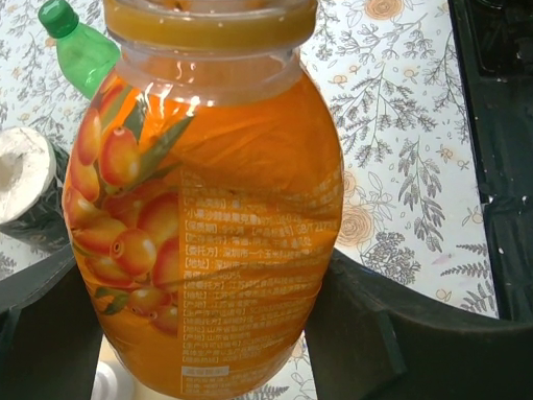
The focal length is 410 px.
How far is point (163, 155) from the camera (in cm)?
7.3
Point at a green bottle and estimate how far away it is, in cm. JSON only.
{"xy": [87, 54], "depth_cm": 38.9}
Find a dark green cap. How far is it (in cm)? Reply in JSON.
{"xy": [56, 16], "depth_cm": 35.4}
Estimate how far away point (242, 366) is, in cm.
10.5
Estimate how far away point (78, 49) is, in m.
0.383
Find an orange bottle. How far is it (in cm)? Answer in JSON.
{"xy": [202, 195], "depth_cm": 7.8}
